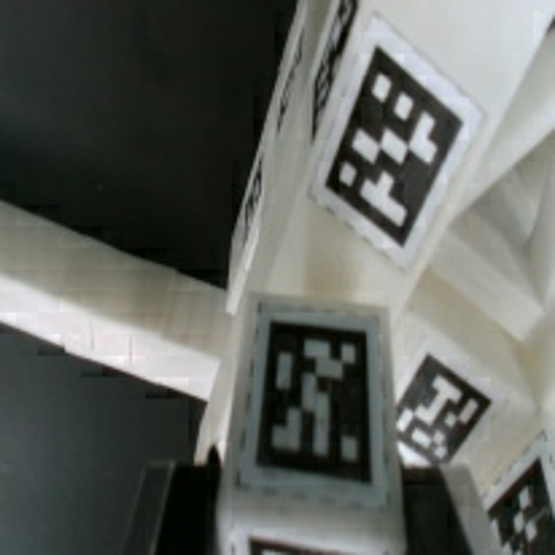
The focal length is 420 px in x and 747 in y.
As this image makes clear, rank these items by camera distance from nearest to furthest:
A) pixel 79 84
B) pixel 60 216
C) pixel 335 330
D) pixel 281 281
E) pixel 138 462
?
pixel 335 330
pixel 281 281
pixel 79 84
pixel 60 216
pixel 138 462

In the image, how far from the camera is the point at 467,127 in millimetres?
84

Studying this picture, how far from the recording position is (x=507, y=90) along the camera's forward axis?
0.080 m

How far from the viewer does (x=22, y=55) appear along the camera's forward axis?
199 mm

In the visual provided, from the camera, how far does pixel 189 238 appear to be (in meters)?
0.227

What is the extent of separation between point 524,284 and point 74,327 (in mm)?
197

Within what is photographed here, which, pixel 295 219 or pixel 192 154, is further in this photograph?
pixel 192 154

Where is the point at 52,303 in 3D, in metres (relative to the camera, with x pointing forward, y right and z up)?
(0.211, -0.111, -0.007)

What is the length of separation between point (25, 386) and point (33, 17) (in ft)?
0.503

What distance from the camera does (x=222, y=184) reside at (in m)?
0.213

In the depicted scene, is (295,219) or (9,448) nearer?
(295,219)

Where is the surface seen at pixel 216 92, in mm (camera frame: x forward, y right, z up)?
(196, -28, 48)

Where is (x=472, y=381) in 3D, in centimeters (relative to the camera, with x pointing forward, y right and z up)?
(10.8, 5.0, -1.5)

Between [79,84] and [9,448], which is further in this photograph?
[9,448]

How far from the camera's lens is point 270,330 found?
0.256 ft

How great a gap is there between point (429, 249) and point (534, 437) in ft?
0.146

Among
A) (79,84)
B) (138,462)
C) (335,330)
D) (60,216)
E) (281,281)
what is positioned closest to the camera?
(335,330)

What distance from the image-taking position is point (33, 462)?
316mm

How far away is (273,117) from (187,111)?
49 millimetres

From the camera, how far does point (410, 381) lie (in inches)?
4.38

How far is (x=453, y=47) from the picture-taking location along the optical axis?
0.079m

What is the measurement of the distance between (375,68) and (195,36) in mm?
124

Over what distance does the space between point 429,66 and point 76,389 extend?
0.870 ft
